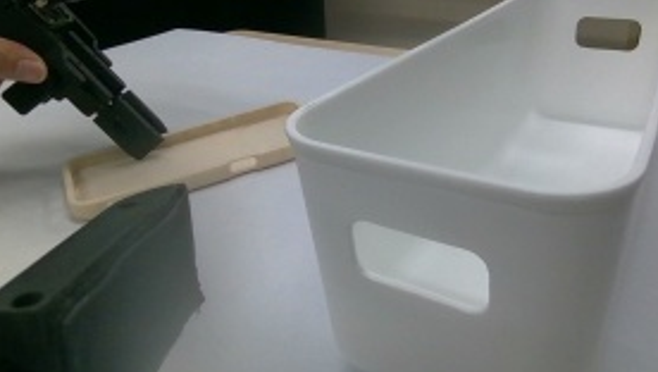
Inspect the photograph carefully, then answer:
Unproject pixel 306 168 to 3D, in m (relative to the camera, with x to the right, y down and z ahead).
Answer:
(-0.006, -0.005, 0.150)

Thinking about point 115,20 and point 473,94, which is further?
point 115,20

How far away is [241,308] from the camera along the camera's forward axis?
0.23 meters

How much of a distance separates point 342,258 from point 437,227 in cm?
4.0

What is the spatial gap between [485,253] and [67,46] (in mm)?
327

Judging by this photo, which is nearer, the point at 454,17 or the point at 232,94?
the point at 232,94

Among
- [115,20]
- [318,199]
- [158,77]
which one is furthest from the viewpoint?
[115,20]

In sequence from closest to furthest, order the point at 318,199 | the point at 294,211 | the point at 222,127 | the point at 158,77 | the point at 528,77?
the point at 318,199 → the point at 294,211 → the point at 528,77 → the point at 222,127 → the point at 158,77

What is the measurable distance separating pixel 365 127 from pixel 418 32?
5.309ft

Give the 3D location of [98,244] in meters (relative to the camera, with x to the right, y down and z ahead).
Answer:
(-0.030, 0.008, 0.073)

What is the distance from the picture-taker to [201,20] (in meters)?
1.72

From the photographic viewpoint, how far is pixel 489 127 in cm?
30.3

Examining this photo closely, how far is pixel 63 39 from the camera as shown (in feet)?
1.15

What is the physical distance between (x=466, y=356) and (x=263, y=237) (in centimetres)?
14.9

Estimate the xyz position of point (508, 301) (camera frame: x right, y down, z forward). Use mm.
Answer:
(46, 30, 129)

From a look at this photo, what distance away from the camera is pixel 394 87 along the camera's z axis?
20.0cm

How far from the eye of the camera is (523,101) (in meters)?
0.35

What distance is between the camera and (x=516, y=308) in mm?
129

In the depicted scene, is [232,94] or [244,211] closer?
[244,211]

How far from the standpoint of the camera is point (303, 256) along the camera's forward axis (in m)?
0.26

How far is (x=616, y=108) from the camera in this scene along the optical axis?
33.2 centimetres

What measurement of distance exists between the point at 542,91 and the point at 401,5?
144.6cm

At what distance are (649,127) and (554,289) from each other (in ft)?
0.17
